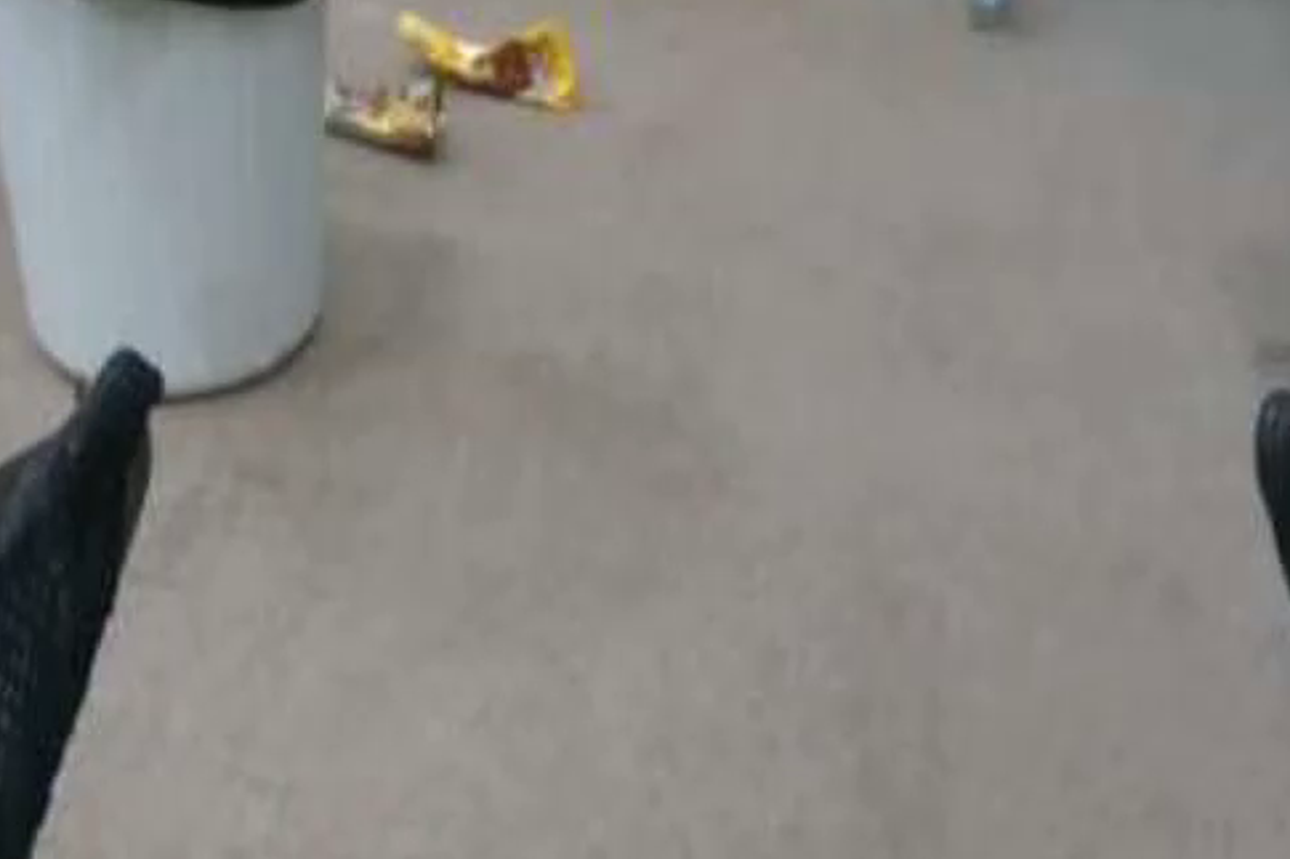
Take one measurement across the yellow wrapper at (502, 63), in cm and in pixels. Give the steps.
Physical size ≈ 15.2 cm
Edges: (425, 60), (576, 66)
Size in the image = sqrt((576 - 425)^2 + (66 - 60)^2) = 151 px
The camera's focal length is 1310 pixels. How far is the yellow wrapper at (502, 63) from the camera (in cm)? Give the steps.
Distance from the camera = focal length * physical size / size in the image = 1310 * 15.2 / 151 = 131.9 cm
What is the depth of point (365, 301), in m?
0.951
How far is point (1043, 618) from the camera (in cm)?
74.5
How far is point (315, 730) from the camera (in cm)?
63.2
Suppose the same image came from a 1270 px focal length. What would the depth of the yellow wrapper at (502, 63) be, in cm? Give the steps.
Distance from the camera = focal length * physical size / size in the image = 1270 * 15.2 / 151 = 127.8 cm
